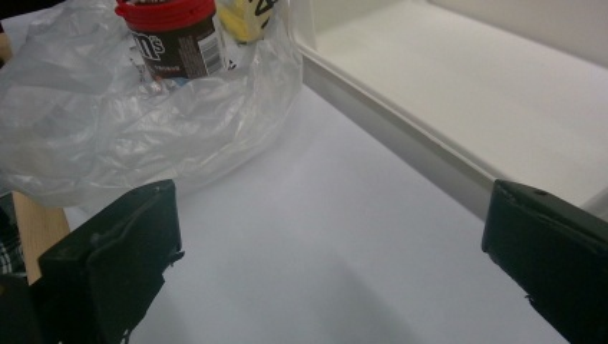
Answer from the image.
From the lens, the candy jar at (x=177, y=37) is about 8.3 in away.
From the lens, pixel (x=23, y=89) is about 6.7 in away.
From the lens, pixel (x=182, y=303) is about 5.8 in away.
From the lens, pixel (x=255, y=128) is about 7.0 in away.
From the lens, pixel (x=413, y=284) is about 5.8 in away.
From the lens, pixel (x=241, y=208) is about 7.1 in away.
